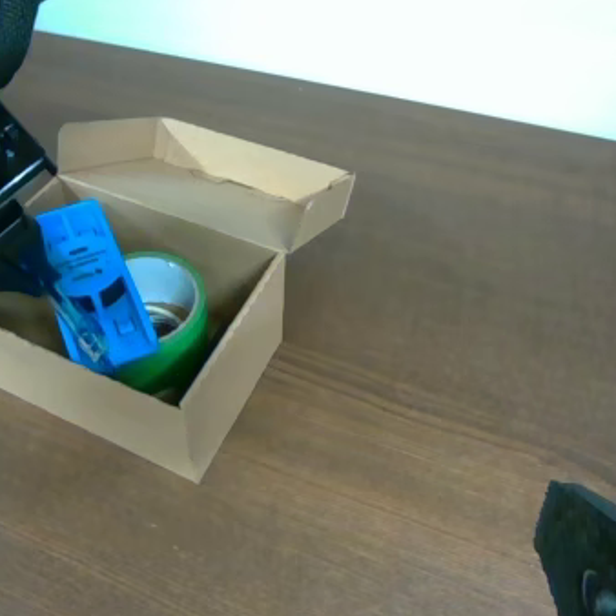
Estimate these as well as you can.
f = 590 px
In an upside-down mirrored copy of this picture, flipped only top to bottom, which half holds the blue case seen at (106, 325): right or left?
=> Left
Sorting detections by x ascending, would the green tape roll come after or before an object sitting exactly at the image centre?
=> Before
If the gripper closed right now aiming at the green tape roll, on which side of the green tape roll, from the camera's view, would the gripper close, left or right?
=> Right
